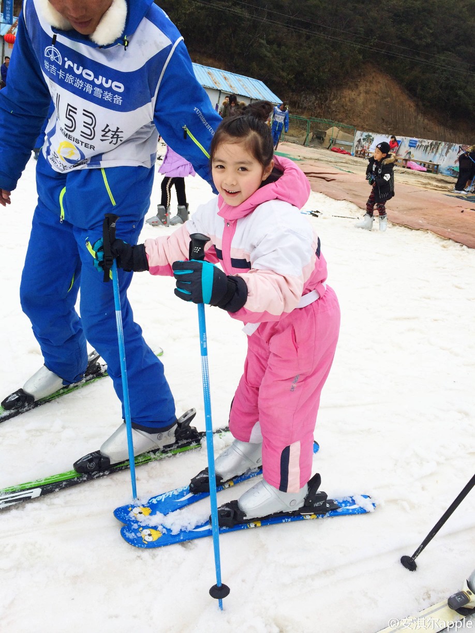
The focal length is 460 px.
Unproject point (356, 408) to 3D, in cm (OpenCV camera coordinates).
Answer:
(74, 57, 288)

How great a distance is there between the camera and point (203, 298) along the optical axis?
1.32 metres

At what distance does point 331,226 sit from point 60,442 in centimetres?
627

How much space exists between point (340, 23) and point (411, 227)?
39.5 meters

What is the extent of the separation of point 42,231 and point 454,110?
4573cm

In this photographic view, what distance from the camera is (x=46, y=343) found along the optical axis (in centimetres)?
239

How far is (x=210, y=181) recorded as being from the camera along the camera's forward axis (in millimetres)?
1874

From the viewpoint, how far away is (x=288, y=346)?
5.64 feet

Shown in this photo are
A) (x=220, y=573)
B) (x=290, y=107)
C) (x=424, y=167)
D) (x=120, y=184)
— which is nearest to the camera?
(x=220, y=573)

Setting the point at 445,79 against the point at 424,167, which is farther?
the point at 445,79

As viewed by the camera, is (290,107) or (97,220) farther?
(290,107)

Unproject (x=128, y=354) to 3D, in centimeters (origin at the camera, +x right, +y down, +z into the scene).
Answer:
(-48, 17, 204)

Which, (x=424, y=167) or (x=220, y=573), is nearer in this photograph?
(x=220, y=573)

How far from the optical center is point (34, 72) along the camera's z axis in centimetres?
193

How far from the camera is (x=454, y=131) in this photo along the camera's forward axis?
39.6 m

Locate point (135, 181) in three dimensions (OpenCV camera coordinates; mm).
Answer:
(-417, -551, 1895)

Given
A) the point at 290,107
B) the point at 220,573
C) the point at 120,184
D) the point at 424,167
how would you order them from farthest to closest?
the point at 290,107
the point at 424,167
the point at 120,184
the point at 220,573

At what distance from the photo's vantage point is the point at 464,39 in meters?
42.8

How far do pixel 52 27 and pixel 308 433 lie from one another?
1755 mm

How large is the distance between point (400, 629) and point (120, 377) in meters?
1.43

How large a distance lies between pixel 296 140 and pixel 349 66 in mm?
16643

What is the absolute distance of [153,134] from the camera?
1980 mm

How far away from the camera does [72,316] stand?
236cm
